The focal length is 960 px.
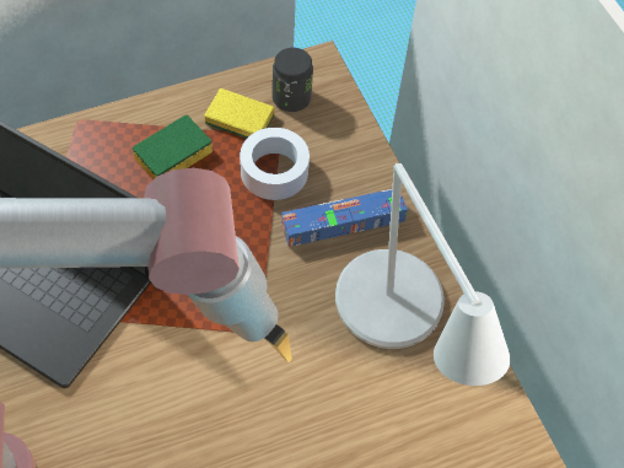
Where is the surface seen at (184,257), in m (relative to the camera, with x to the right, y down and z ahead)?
(-0.107, 0.020, 0.805)

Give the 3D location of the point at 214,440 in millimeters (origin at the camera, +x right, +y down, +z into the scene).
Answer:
(-140, 295, 1386)

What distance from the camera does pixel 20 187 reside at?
1508mm

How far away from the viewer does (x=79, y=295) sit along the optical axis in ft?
4.836

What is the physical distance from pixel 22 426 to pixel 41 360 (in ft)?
0.322

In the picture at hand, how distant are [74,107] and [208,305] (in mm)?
1188

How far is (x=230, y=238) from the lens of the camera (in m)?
0.829

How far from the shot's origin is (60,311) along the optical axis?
4.791 feet

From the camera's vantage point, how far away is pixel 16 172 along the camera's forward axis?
147.8 cm

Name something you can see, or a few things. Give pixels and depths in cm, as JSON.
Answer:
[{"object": "sponge", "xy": [172, 148], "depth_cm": 159.8}, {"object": "box", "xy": [339, 218], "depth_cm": 153.9}]

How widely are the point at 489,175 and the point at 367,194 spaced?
29.3 centimetres

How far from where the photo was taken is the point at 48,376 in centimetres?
140.8

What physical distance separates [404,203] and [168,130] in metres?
0.417

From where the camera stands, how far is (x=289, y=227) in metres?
1.525

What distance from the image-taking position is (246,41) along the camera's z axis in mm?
2011
